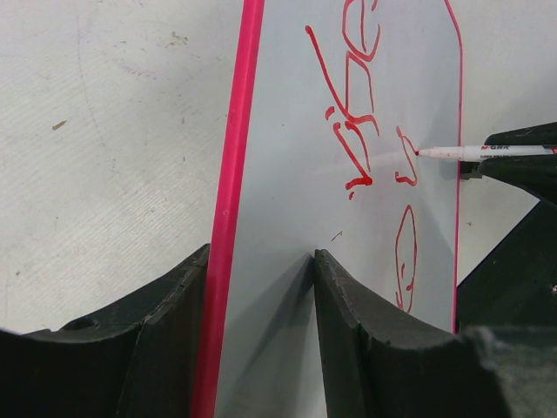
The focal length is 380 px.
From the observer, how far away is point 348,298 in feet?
0.304

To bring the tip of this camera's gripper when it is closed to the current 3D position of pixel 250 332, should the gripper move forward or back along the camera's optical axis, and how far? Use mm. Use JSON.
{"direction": "back", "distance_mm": 30}

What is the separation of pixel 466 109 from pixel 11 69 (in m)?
0.417

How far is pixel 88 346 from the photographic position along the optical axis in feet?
0.172

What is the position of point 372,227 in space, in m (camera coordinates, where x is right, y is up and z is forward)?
(0.049, -0.010, 0.194)

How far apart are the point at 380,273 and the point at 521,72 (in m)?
0.344

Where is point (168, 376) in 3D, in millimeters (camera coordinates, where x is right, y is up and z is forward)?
(-26, -40, 88)

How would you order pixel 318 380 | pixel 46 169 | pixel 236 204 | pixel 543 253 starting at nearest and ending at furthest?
pixel 236 204, pixel 318 380, pixel 46 169, pixel 543 253

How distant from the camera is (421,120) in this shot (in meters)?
0.260

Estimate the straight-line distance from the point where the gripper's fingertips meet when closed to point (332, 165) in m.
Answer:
0.049

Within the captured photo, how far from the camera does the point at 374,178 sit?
0.198 metres

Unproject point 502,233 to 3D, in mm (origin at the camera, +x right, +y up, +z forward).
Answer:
(231, -26, 385)

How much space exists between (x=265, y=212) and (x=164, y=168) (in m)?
0.216

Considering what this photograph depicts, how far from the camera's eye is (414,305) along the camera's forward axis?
24.0 cm

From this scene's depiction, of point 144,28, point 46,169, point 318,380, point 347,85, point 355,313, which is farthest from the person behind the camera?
point 144,28

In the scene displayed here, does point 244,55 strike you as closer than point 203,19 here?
Yes

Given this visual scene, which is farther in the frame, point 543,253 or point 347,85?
point 543,253

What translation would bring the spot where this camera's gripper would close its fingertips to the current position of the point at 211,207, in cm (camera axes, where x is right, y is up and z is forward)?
(-5.2, 2.0, 17.6)

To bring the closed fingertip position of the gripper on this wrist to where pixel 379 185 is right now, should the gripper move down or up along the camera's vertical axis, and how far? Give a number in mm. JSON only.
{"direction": "up", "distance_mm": 31}

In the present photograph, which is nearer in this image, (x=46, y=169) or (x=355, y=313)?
(x=355, y=313)

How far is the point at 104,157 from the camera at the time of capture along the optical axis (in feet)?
1.017

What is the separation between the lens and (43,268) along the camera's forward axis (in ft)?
0.963

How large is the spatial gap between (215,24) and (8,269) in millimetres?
267

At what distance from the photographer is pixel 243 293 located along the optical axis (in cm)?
11.7

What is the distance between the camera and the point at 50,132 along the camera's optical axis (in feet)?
0.996

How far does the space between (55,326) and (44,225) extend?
0.260 ft

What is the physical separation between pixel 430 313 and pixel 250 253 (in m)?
0.197
